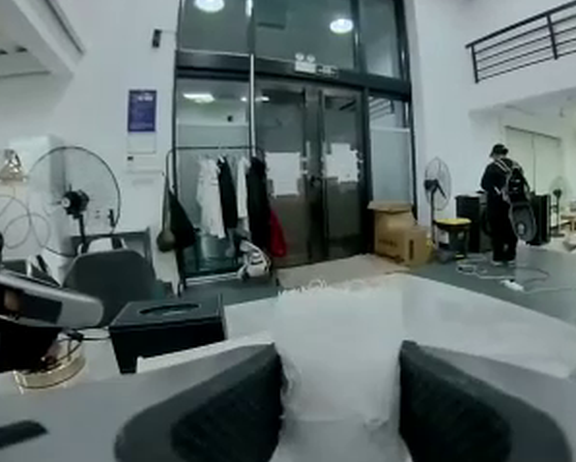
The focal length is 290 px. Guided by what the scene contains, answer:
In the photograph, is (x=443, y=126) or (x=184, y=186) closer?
(x=184, y=186)

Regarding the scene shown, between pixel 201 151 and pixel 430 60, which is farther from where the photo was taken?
pixel 430 60

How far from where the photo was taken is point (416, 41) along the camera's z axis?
371.9 centimetres

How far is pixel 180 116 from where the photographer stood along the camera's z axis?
3.127 metres

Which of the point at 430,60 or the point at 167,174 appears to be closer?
the point at 167,174

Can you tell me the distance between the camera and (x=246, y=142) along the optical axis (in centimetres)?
340.0

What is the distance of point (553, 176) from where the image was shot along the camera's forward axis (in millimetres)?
5160

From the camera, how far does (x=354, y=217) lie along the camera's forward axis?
13.167 ft

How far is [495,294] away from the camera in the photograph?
7.291 feet

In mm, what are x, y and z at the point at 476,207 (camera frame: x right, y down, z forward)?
(2599, -292, 3520)

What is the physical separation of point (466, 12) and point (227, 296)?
6.150 metres

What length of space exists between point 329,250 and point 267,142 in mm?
1636

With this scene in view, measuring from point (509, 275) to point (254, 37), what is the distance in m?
4.165

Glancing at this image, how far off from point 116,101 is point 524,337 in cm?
347.1

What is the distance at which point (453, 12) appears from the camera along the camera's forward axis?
384.9 centimetres

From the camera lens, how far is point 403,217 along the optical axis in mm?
3617

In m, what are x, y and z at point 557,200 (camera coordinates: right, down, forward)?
(5.791, -0.577, 4.689)

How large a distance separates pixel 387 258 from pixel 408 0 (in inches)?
166.48

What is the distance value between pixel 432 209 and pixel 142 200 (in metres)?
3.618

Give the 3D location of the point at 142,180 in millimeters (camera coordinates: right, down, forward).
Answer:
(-1469, -478, 2849)

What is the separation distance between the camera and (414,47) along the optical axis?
3785 millimetres
